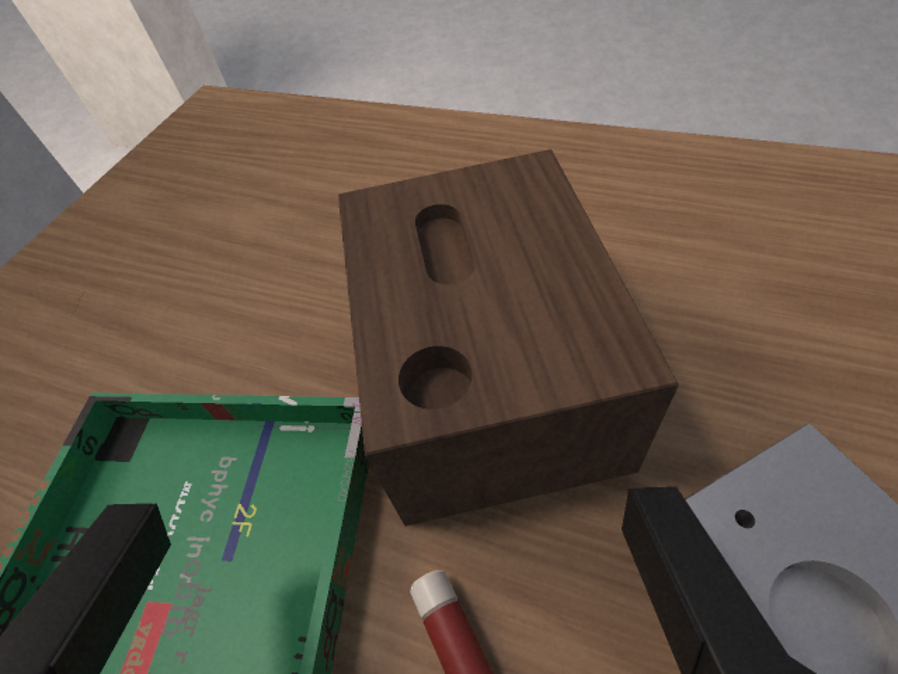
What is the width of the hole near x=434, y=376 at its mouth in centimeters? 1.8
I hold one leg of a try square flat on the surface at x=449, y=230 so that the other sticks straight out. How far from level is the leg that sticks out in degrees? 90
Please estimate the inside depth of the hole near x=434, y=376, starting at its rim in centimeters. 1.0
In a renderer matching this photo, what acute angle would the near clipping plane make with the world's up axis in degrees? 53
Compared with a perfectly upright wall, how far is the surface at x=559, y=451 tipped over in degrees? 0
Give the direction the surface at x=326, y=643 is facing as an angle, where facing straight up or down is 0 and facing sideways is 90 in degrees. 90
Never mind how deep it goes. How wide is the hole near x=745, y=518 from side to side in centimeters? 0.5
